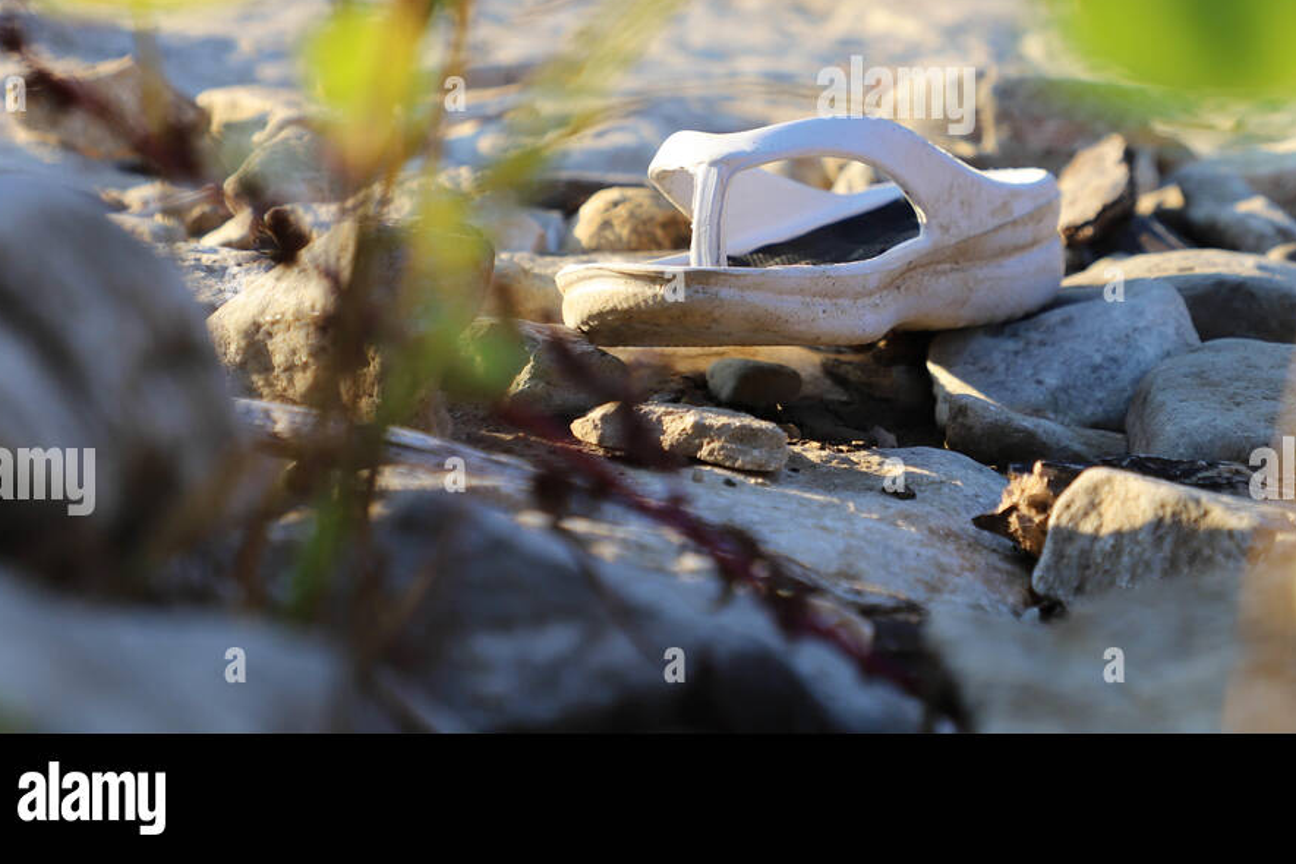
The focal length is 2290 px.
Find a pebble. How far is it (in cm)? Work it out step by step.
Location: (689, 434)
Edge pixels: (577, 419), (788, 447)
Apparent size = √((788 − 577)² + (447 − 419)²) = 213 px
True size ≈ 8.6 cm
Distance from the camera = focal length × true size ÷ apparent size = 2290 × 8.6 ÷ 213 = 92.5 cm
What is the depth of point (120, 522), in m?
0.61
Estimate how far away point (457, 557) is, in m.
0.69
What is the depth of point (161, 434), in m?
0.63
